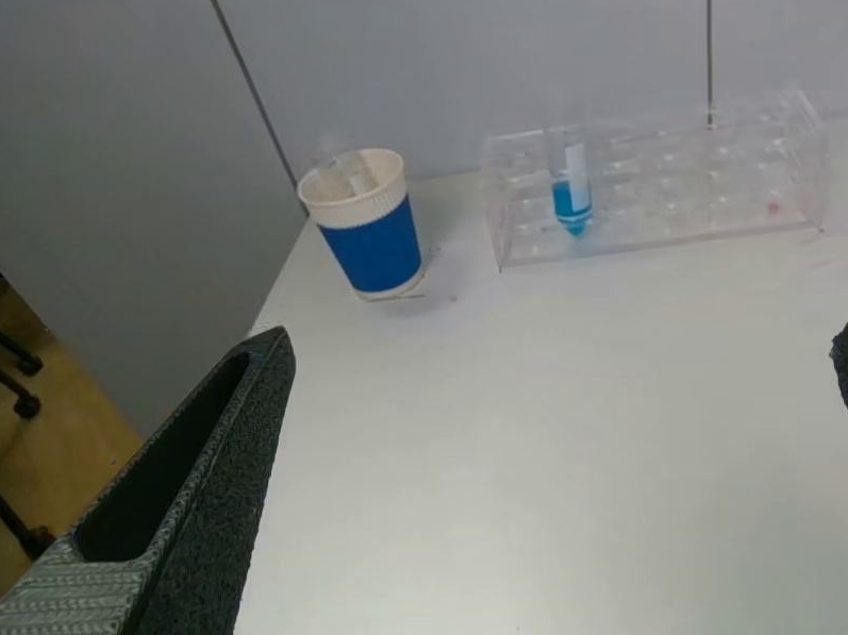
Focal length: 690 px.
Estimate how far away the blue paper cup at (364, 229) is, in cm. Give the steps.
Actual size: about 6.6 cm
Opposite edges: (327, 245), (410, 210)
Size in pixels = sqrt((410 - 327)^2 + (245 - 210)^2) = 90 px
Distance from the camera = focal length * actual size / size in pixels = 690 * 6.6 / 90 = 50.6 cm
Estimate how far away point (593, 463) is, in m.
0.376
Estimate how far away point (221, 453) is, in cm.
9.1
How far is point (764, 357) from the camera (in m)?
0.408
